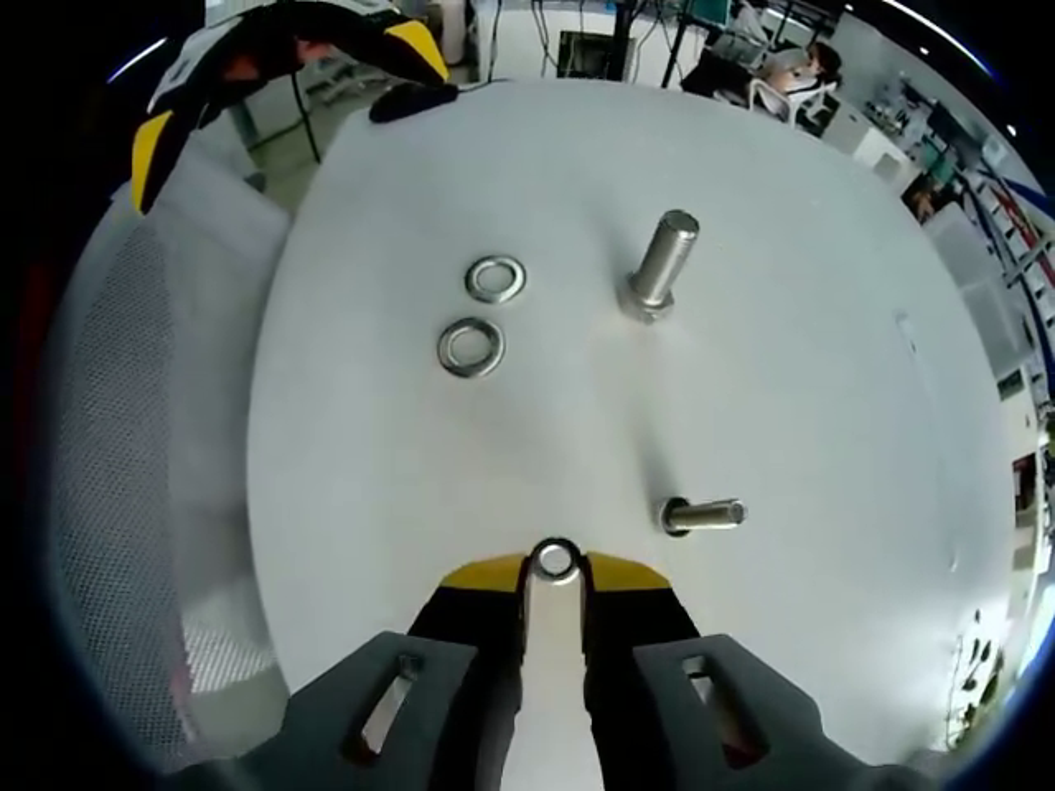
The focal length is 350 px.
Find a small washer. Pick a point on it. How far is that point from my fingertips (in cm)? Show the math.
Where the fingertips would meet: pixel (553, 562), depth ≈ 12.5 cm
Small washer: pixel (497, 262), depth ≈ 19.8 cm
Ahead = object depth − fingertip depth = 19.8 − 12.5 = 7.3 cm
Right of the fingertips ≈ -3.2 cm
Down from the fingertips ≈ -14.7 cm
Distance = √(ahead² + right² + down²) = √(7.3² + (-3.2)² + (-14.7)²) = 16.7 cm
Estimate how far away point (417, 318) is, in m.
0.185
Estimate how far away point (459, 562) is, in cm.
14.4
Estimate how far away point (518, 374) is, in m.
0.176
